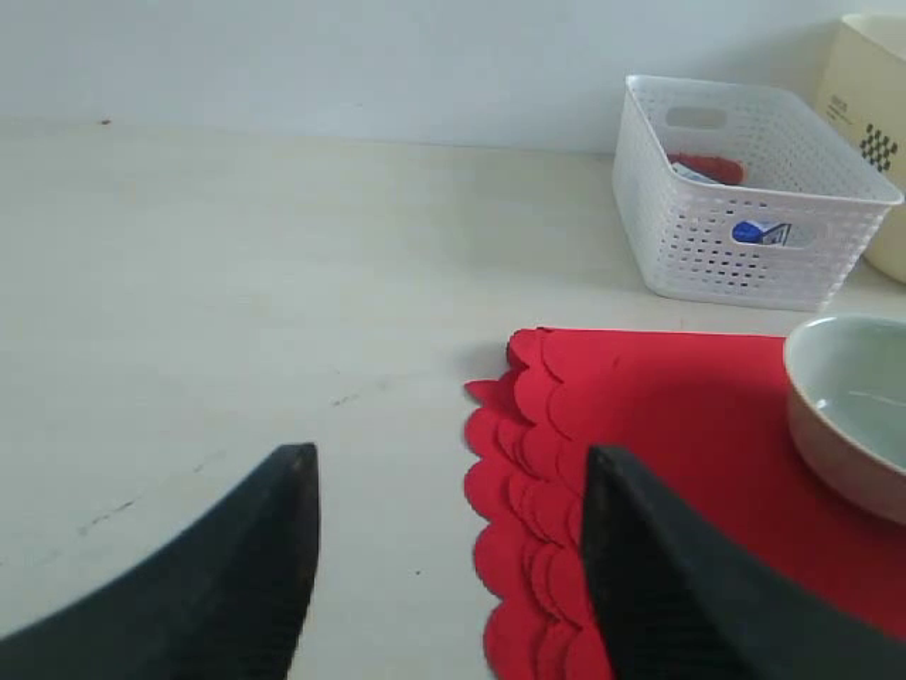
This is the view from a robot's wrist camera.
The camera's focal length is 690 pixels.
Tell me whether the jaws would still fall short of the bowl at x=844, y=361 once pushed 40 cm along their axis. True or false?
False.

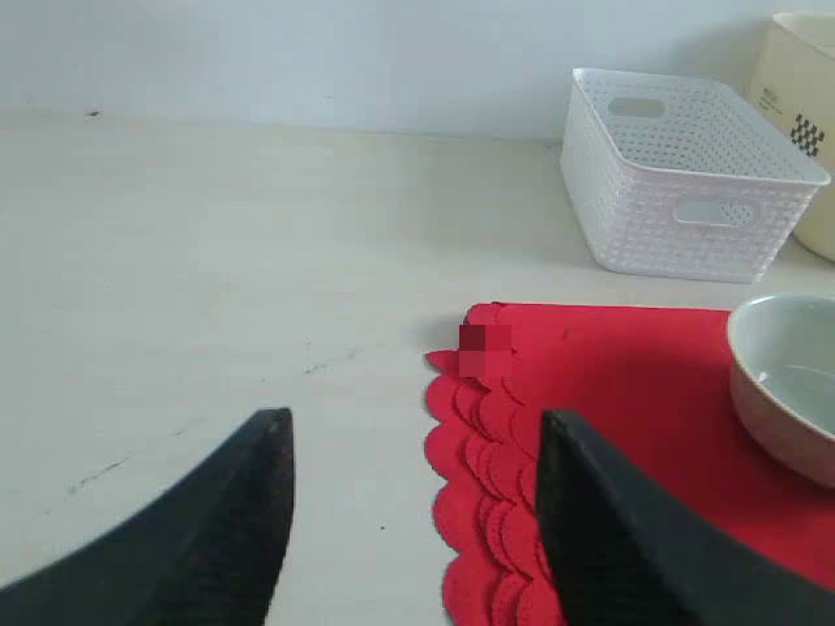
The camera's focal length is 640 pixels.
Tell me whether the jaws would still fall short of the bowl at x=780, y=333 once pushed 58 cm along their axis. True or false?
False.

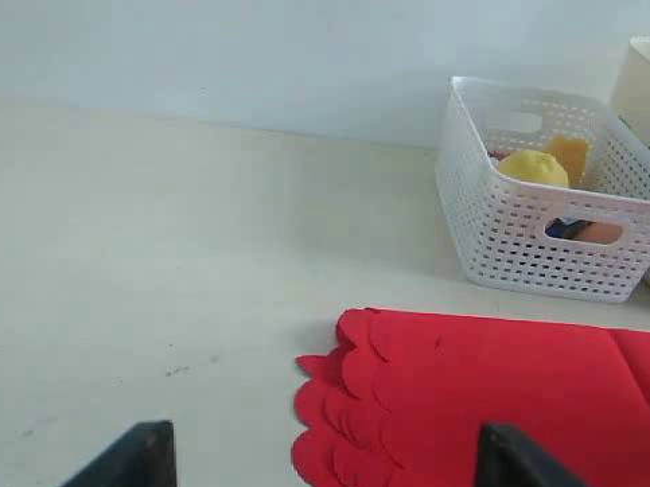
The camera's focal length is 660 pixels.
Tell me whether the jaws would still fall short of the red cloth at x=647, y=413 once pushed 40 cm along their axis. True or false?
False.

